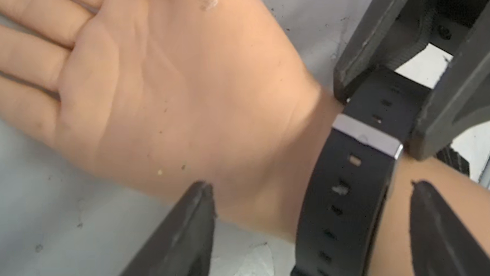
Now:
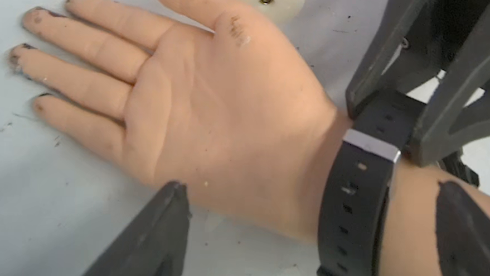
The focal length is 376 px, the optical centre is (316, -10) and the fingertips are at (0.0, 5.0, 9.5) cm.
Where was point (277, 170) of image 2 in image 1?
[247, 158]
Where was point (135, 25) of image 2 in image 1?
out of view
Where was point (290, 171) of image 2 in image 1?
[264, 159]
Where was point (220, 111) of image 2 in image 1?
[179, 85]
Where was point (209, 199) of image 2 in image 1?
[162, 190]
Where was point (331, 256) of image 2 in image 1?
[311, 260]
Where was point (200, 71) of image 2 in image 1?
[155, 37]
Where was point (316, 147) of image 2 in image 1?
[296, 133]
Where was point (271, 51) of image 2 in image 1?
[243, 17]
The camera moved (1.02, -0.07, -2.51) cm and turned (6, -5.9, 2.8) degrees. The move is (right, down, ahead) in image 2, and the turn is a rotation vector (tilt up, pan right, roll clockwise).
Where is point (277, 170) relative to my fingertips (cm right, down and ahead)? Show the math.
Match in image 1: (247, 158)
Lens distortion: small, but non-square pixels can throw off triangulation
Depth by eye ≈ 15.0 cm
Right of the camera ≈ -1.6 cm
Down from the camera ≈ 6.7 cm
Offset = (right, down, depth) − fingertips = (-1.6, 6.7, 15.0) − (0.0, 5.0, 9.5) = (-1.6, 1.7, 5.5) cm
Would closing now pinch that exact spot? no
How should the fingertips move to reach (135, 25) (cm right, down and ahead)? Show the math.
Match in image 1: out of view, so can't triangulate
Depth by eye ≈ 19.4 cm
Right of the camera = (x − centre x) × depth / focal length = (135 − 316) × 19.4 / 376 = -9.3 cm
Down from the camera = (y − centre y) × depth / focal length = (25 − (-10)) × 19.4 / 376 = 1.8 cm
Offset = (right, down, depth) − fingertips = (-9.3, 1.8, 19.4) − (0.0, 5.0, 9.5) = (-9.3, -3.2, 9.9) cm
Would closing now pinch that exact spot? no
